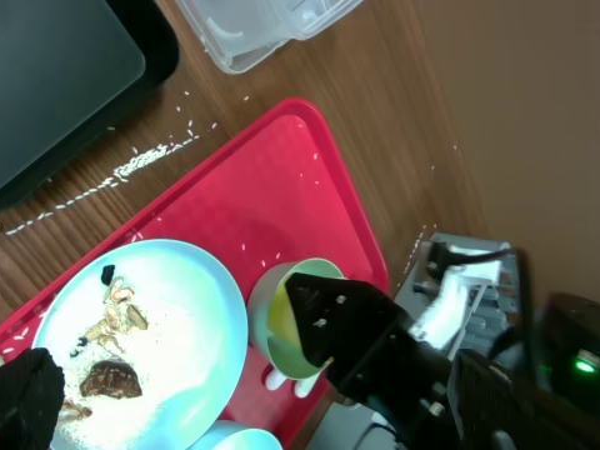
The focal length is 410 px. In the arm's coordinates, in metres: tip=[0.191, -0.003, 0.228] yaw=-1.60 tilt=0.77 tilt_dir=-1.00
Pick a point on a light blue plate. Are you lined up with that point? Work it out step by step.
Light blue plate: pixel (170, 270)
Spot straight below the gripper: (38, 257)
Error right in the picture ≈ 0.097 m
Error up in the picture ≈ -0.017 m
Picture right, in the arm's axes = (cos(yaw), sin(yaw)) = (cos(-1.60), sin(-1.60)) = (-0.029, -1.000)
Picture up, in the arm's axes = (-sin(yaw), cos(yaw)) = (1.000, -0.029)
Move = error right × picture right + error up × picture up = 0.097 × (-0.029, -1.000) + (-0.017) × (1.000, -0.029) = (-0.020, -0.097) m
Target = tip + move = (0.191, -0.003) + (-0.020, -0.097) = (0.171, -0.100) m
Length of the move = √((-0.020)² + (-0.097)²) = 0.099 m
Lined up (within 0.02 m)? 0.099 ≥ 0.02, so no
